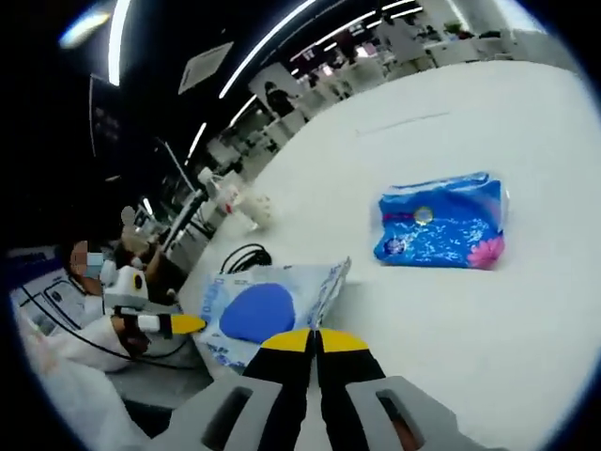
Work out which of pixel (x=222, y=140) and pixel (x=413, y=334) is closer to the camera.
pixel (x=413, y=334)
Does the camera see pixel (x=419, y=276) from a shorter distance than pixel (x=217, y=231)? Answer yes or no.
yes
What is the Euclidean distance between pixel (x=282, y=137) and pixel (x=413, y=334), in millimetres?
4511 millimeters
Give me the direct distance from pixel (x=222, y=140) to pixel (x=217, y=231). In millimetres, please.
4690 millimeters
Is pixel (x=225, y=333) nearer the camera than pixel (x=296, y=347) is? Answer yes or no.
no
Please tell me the depth of pixel (x=282, y=137) as seen from the camera. In millimetres, please.
3995 millimeters
